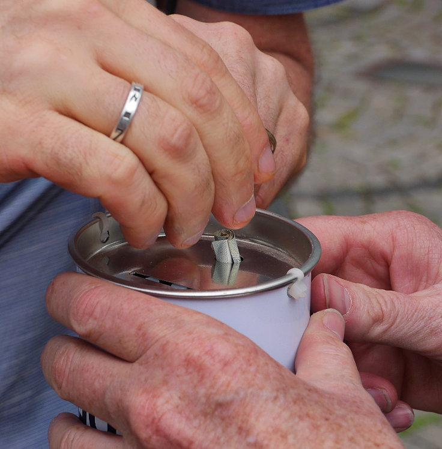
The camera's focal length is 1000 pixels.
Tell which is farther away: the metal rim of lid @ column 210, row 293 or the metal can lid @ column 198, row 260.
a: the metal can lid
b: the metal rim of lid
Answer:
a
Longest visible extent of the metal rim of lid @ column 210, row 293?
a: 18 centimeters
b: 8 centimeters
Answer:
b
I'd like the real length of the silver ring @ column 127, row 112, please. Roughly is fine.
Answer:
2 centimeters
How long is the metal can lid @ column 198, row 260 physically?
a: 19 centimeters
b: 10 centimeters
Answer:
b
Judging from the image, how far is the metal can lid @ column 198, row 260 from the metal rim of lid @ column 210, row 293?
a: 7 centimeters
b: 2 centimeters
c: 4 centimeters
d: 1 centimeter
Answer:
a
